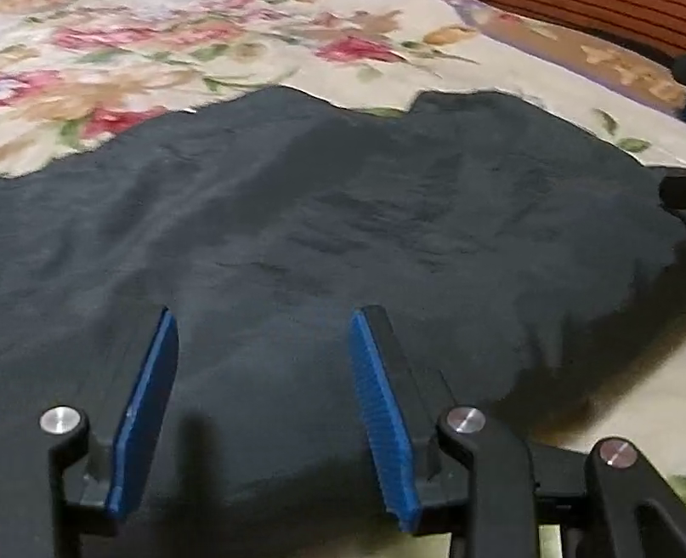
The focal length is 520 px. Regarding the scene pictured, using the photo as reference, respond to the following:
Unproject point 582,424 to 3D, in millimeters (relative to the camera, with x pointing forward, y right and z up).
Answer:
(204, 104, -66)

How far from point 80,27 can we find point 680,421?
1122mm

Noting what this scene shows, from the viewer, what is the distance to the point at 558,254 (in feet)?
0.697

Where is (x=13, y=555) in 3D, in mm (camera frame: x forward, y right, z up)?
(48, -38, -36)

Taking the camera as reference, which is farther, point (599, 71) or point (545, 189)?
point (599, 71)

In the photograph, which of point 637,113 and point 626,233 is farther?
point 637,113

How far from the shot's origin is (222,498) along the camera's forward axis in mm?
129

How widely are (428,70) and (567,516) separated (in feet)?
2.158

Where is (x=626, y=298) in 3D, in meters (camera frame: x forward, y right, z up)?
(0.202, 0.122, -0.013)

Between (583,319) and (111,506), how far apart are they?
0.177 metres

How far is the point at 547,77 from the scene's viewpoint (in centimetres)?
63.4

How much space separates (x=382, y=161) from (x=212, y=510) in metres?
0.239

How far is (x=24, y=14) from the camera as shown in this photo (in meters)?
0.975

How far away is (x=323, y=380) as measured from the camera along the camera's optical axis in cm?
15.5

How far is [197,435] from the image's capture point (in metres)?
0.136

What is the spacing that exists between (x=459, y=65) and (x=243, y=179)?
0.540 m

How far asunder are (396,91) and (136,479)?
564 millimetres

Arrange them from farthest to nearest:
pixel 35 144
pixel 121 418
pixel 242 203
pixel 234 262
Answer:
pixel 35 144 → pixel 242 203 → pixel 234 262 → pixel 121 418

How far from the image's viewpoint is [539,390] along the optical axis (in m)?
0.175

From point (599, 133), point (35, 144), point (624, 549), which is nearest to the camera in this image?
point (624, 549)

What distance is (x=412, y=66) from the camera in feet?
2.135

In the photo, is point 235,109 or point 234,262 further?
point 235,109

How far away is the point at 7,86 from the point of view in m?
0.542
